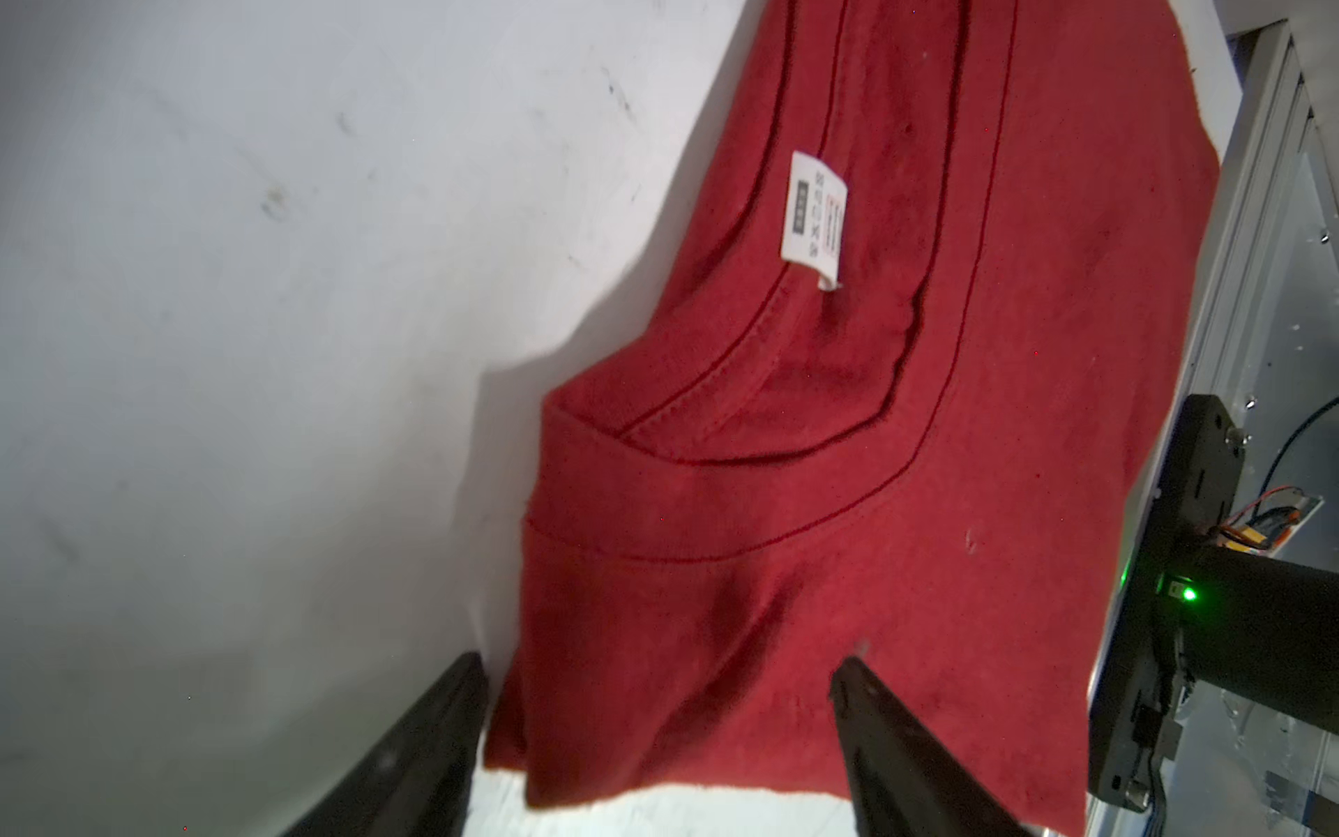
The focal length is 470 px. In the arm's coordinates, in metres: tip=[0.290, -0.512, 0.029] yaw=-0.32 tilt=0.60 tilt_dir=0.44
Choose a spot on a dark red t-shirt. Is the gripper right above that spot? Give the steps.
Dark red t-shirt: pixel (834, 475)
Spot straight below the gripper: (654, 664)
Error right in the image: about 0.050 m
Error up in the image: about 0.033 m
Image right, in the arm's axes = (cos(yaw), sin(yaw)) = (cos(-0.32), sin(-0.32)) = (0.949, -0.315)
Image up, in the arm's axes = (-sin(yaw), cos(yaw)) = (0.315, 0.949)
Move = error right * image right + error up * image up = 0.050 * (0.949, -0.315) + 0.033 * (0.315, 0.949) = (0.058, 0.016) m
Target = tip + move = (0.290, -0.512) + (0.058, 0.016) = (0.348, -0.496) m
Length of the move = sqrt(0.058^2 + 0.016^2) = 0.060 m
Lined up (within 0.02 m)? 0.060 >= 0.02, so no
